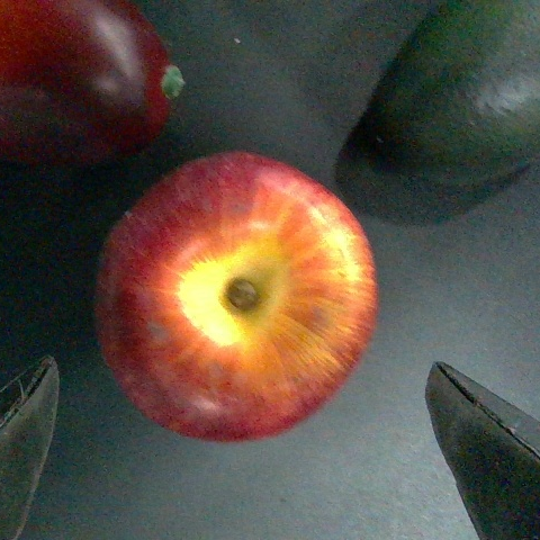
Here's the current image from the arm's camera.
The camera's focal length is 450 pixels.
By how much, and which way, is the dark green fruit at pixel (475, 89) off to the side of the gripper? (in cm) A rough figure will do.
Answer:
right: 6
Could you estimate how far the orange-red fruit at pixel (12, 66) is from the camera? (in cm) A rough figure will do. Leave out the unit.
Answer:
12
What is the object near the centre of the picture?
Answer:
A red and yellow apple
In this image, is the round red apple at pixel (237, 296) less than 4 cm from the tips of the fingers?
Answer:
Yes
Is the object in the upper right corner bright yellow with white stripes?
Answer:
No, the object in the upper right corner is dark green and has no white stripes.
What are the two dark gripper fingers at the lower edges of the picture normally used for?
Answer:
Grasping and holding objects
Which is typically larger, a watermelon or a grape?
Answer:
A watermelon
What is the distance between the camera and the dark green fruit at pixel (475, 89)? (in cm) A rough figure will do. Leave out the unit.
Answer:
12
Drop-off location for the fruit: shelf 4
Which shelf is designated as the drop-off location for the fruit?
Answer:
The fruit should be placed on shelf 4.
